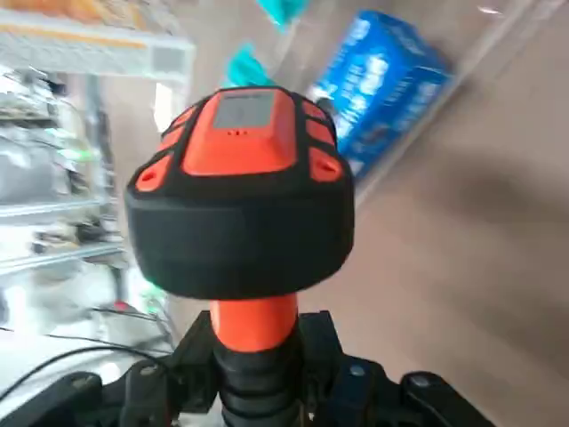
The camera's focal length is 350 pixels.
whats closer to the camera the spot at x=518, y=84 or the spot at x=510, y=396 the spot at x=518, y=84
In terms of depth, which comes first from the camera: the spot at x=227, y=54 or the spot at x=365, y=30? the spot at x=365, y=30
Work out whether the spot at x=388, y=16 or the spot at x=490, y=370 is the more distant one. the spot at x=490, y=370
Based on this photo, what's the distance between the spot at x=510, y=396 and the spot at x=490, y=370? 2.2 cm
